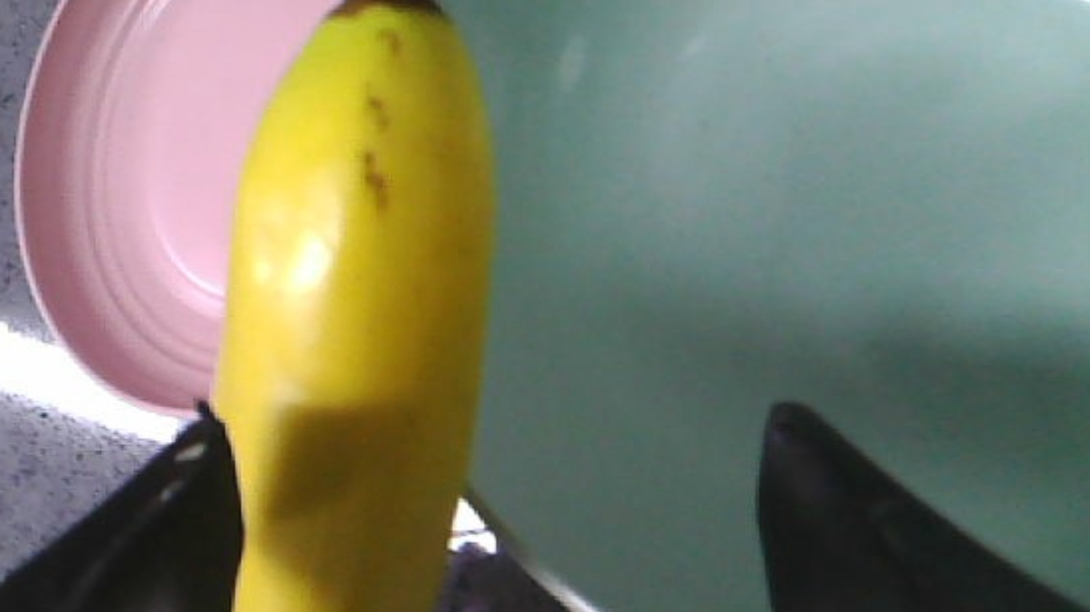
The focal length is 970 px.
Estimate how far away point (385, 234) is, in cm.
12.3
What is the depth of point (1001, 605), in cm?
7.4
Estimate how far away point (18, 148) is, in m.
0.377
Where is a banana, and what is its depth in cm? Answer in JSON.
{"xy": [361, 242], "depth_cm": 12.2}
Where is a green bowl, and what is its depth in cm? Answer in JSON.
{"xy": [782, 8], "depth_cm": 24.2}
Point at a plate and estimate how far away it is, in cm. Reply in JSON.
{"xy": [184, 16], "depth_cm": 37.8}
